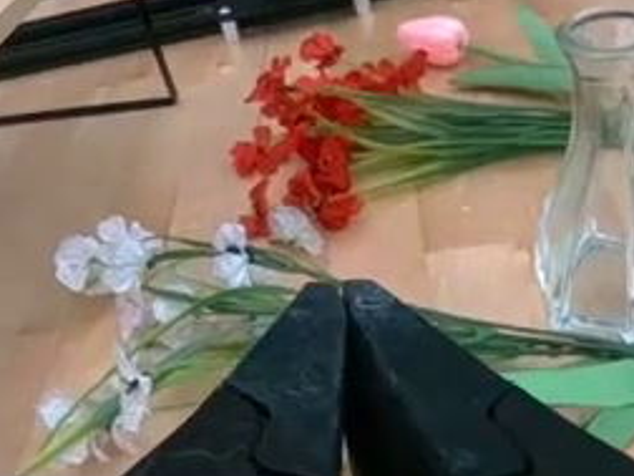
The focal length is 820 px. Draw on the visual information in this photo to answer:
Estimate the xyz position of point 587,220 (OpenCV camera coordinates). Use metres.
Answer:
(0.106, -0.008, 0.333)

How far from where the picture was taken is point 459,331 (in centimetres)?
33.9

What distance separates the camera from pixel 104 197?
51.0 centimetres

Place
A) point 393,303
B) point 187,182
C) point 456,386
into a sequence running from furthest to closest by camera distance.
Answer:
point 187,182
point 393,303
point 456,386

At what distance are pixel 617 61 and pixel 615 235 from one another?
0.249 ft

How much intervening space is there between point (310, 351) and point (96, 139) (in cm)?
51.9

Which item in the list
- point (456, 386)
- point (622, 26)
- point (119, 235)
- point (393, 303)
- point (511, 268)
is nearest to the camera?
point (456, 386)

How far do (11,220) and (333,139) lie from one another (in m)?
0.219

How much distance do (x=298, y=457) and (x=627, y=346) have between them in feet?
0.959

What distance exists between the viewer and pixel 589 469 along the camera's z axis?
0.063 metres

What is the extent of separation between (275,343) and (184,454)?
0.024 meters

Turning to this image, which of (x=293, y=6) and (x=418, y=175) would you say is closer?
(x=418, y=175)

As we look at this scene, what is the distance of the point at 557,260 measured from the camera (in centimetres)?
35.1

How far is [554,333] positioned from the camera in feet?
1.108

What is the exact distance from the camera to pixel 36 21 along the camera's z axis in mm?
727

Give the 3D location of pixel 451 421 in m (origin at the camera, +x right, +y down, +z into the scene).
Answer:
(0.011, 0.015, 0.070)

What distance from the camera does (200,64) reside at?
631 millimetres

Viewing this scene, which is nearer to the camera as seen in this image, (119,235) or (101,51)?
(119,235)

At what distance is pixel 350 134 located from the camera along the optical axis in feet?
1.491

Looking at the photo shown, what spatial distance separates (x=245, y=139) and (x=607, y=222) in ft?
0.863

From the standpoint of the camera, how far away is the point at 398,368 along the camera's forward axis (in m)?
0.080

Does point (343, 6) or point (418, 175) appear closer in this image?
point (418, 175)

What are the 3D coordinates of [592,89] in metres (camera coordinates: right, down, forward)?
(0.098, -0.054, 0.298)
